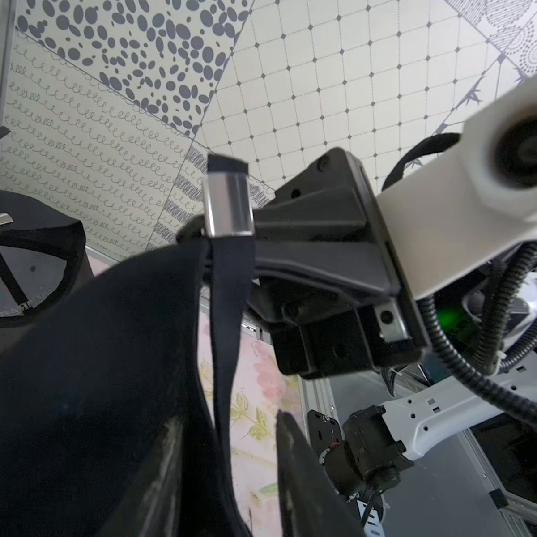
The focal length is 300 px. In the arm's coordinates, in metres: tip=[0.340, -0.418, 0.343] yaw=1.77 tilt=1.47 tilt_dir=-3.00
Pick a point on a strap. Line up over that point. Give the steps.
Strap: at (227, 325)
Where the gripper would land: below the image
Offset right in the image ≈ -0.013 m
Offset up in the image ≈ 0.016 m
Image right, in the arm's axes = (cos(yaw), sin(yaw)) = (cos(1.77), sin(1.77)) = (-0.198, 0.980)
Image up, in the arm's axes = (-sin(yaw), cos(yaw)) = (-0.980, -0.198)
Move = offset right × image right + offset up × image up = -0.013 × (-0.198, 0.980) + 0.016 × (-0.980, -0.198) = (-0.013, -0.016) m
Goal = tip + move = (0.340, -0.418) + (-0.013, -0.016) = (0.327, -0.434) m
Length of the move = √((-0.013)² + (-0.016)²) = 0.021 m
Lined up already (within 0.02 m)? 0.021 ≥ 0.02, so no
